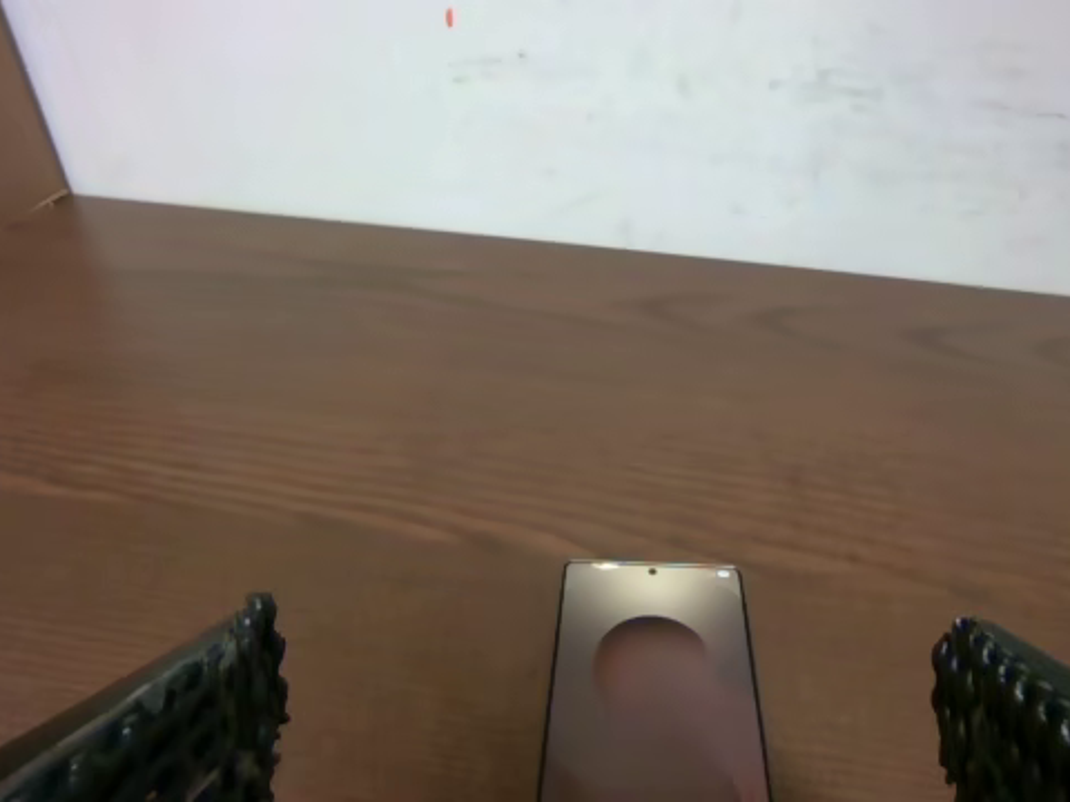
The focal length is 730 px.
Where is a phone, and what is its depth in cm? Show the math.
Location: (654, 736)
Edges: (551, 681), (754, 681)
Apparent size = 754 - 551 = 203 px
Actual size ≈ 7.7 cm
Distance from the camera = focal length · actual size / apparent size = 730 · 7.7 / 203 = 27.7 cm
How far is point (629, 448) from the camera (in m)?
0.392
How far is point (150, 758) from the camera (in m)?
0.067
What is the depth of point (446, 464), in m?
0.371
